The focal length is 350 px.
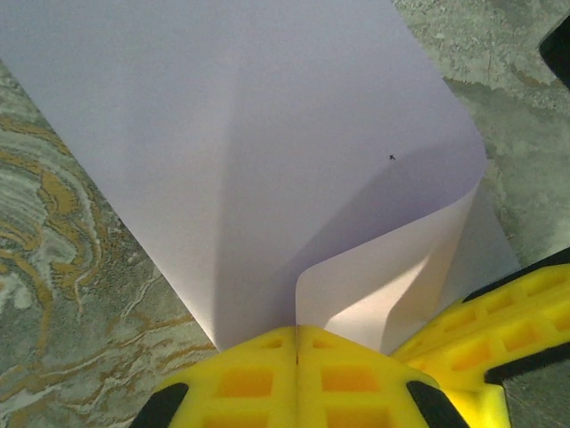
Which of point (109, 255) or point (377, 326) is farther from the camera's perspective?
point (377, 326)

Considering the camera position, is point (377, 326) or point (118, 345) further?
point (377, 326)

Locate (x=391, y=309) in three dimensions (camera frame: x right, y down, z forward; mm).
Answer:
(31, 29, 105)

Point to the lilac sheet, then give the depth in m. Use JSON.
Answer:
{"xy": [267, 134], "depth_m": 0.093}

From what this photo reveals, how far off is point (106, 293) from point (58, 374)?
20mm

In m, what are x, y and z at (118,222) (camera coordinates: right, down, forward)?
(-0.040, 0.002, 0.081)

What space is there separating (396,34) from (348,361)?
0.096 meters

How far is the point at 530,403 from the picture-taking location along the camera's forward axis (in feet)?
0.213

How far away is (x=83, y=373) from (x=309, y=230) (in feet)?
0.208

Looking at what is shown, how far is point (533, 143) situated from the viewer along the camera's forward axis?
12.8 cm

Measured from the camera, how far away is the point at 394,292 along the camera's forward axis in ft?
0.345

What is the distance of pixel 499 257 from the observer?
12.1cm

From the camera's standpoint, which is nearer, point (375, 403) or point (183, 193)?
point (375, 403)

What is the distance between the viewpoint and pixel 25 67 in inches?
2.93

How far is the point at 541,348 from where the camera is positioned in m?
0.070

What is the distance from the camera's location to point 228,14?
3.53 inches

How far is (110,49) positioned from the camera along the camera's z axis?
80 mm

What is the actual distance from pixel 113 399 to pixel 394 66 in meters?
0.118
